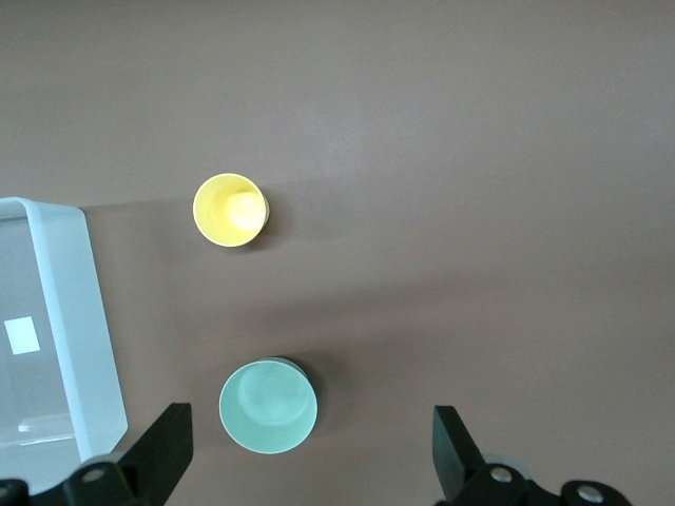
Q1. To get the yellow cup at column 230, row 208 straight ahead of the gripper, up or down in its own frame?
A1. For pointing at the yellow cup at column 230, row 208, the required vertical shift in the end effector's frame is up.

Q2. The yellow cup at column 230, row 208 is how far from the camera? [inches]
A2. Its depth is about 19.9 inches.

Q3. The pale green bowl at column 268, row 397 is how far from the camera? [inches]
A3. Its depth is about 21.4 inches.

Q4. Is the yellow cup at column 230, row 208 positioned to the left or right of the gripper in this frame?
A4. Left!

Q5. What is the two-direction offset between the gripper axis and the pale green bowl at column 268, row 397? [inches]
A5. It's 3.4 inches to the left and 6.2 inches down in the gripper's frame.

